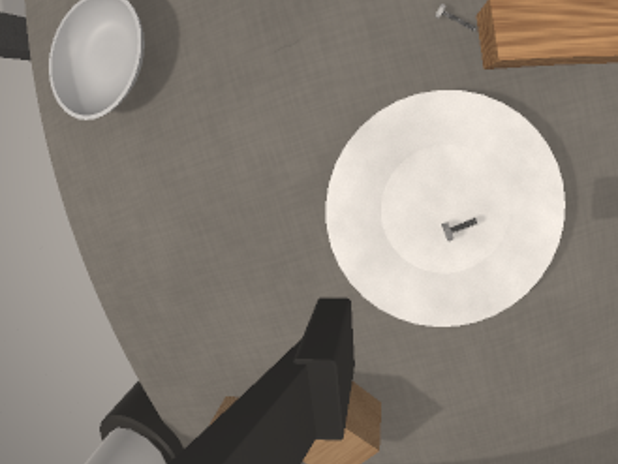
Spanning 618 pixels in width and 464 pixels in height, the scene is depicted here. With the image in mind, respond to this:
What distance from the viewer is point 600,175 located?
231mm

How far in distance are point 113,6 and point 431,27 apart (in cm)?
22.7

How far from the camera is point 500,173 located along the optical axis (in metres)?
0.242

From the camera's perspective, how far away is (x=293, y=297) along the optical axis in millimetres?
295

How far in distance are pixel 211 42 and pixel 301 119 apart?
0.277ft

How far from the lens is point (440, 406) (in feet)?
0.973

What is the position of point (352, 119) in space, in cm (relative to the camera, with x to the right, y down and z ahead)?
(2.6, -7.1, 25.6)

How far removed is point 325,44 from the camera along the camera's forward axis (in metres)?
0.248

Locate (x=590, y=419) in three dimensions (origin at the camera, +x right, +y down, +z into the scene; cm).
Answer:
(23.0, 17.0, 27.7)

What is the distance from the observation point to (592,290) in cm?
25.1

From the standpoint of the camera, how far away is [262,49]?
10.10 inches

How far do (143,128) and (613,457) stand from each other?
495 mm

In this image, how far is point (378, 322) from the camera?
0.287 m

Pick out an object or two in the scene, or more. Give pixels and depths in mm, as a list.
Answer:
- bolt (455, 228): 249 mm
- bowl (96, 55): 278 mm
- block (558, 30): 181 mm
- plate (432, 186): 253 mm
